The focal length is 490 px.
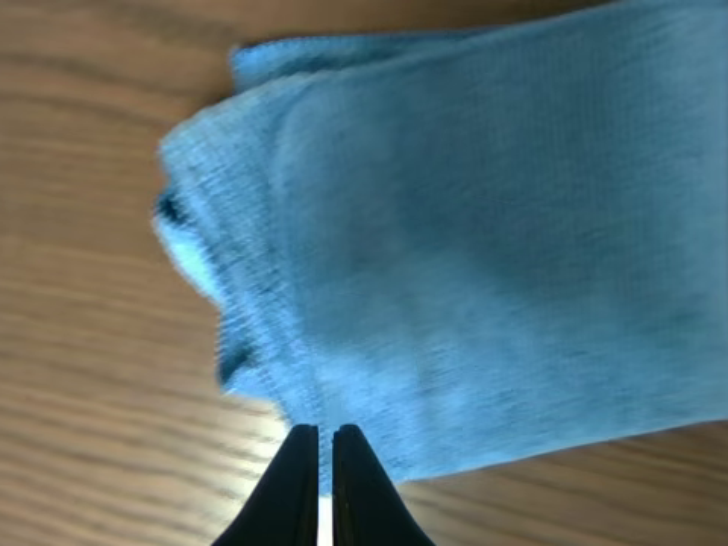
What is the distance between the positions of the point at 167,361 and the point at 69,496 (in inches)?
3.15

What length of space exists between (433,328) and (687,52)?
0.100m

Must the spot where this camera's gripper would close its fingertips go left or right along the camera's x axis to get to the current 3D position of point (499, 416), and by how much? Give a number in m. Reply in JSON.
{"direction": "right", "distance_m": 0.049}

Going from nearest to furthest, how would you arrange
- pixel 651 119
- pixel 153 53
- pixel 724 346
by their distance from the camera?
1. pixel 651 119
2. pixel 724 346
3. pixel 153 53

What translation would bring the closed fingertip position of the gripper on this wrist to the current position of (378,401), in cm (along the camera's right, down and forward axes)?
(1.3, 0.5, 5.4)

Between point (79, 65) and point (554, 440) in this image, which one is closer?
point (554, 440)

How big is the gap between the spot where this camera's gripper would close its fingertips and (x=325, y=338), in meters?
0.053

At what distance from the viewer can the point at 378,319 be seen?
0.146 metres

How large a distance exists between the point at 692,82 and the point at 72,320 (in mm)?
228

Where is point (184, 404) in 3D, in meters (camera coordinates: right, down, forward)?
(-0.073, 0.053, 0.194)

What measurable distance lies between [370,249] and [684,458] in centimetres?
13.5

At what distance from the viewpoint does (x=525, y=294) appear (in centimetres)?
14.5

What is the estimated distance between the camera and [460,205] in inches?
5.68

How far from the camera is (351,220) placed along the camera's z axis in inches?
5.69

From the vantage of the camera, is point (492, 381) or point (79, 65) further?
point (79, 65)

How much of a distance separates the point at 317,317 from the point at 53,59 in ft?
0.501

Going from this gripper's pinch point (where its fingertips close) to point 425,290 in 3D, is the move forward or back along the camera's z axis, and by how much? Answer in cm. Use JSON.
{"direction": "forward", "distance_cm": 5.1}

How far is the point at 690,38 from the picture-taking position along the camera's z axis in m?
0.137

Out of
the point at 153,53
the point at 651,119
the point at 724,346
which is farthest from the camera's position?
the point at 153,53

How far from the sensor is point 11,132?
0.190m

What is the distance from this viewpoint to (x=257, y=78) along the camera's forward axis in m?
0.177

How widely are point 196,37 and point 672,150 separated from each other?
162 millimetres

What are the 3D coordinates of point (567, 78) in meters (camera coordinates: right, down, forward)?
(0.055, -0.053, 0.139)

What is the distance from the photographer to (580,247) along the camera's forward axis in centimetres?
14.4

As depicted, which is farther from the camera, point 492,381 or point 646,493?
point 646,493

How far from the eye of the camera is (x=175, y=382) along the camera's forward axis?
0.635ft

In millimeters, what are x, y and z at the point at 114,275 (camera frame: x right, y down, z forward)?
(-101, 1, 191)
